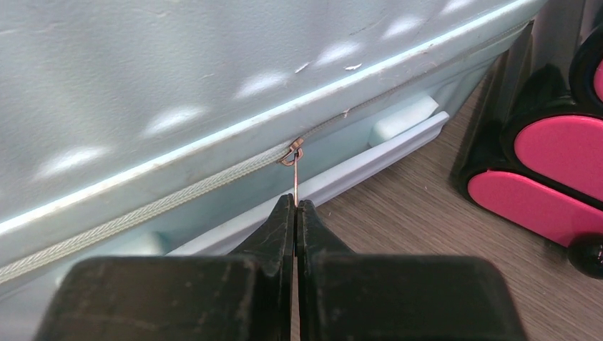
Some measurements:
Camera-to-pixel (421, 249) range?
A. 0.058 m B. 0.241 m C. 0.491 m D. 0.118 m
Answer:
B
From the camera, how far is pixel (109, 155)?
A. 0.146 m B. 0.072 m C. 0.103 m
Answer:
C
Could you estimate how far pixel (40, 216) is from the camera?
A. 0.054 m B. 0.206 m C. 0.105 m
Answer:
C
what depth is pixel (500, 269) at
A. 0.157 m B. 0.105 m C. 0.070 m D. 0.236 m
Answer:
D
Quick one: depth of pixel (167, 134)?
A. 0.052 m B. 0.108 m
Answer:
B
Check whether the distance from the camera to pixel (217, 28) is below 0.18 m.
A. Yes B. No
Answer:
A
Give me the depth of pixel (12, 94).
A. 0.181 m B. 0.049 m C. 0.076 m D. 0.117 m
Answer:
C
